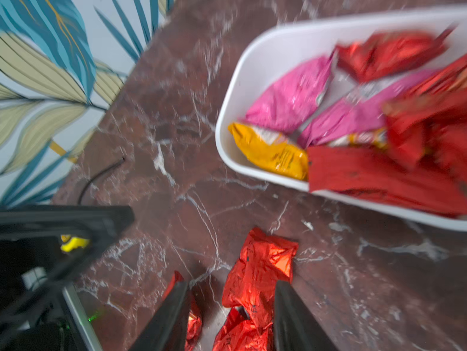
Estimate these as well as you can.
1. which way vertically in the image should the gripper go to move toward the red tea bag near (393, 52), down or up?
Up.
2. which way does the yellow bag near (268, 148) move in the image to get to the white storage box near (301, 41), up or down?
Up.
3. For avoiding the red tea bag near (393, 52), which lateral direction is correct for the gripper?
Left.
4. To avoid the white storage box near (301, 41), does the gripper go right or left?
Left.
5. Horizontally, is the gripper on the left of the yellow bag near (268, 148)? (Y/N)
Y.
